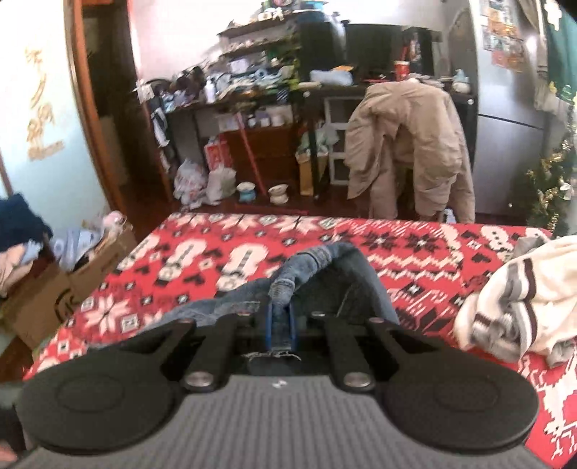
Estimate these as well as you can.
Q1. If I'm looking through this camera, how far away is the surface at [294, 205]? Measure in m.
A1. 1.727 m

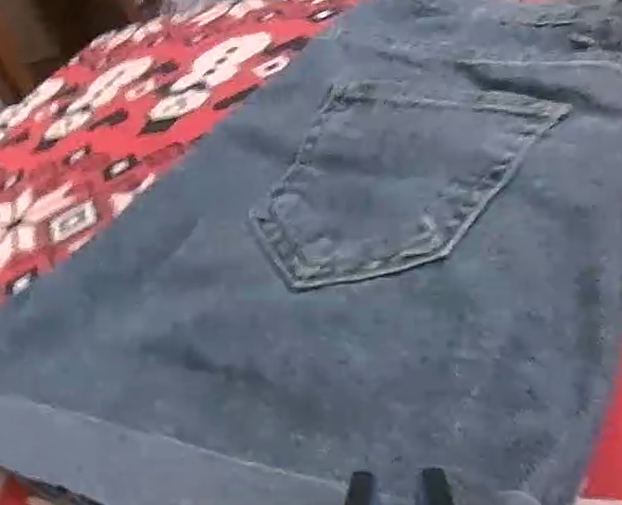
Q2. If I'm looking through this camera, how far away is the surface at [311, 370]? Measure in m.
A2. 0.224 m

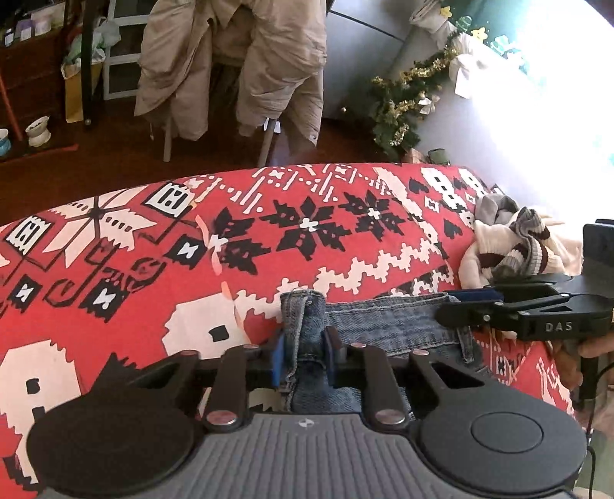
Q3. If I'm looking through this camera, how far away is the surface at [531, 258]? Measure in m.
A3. 0.225 m

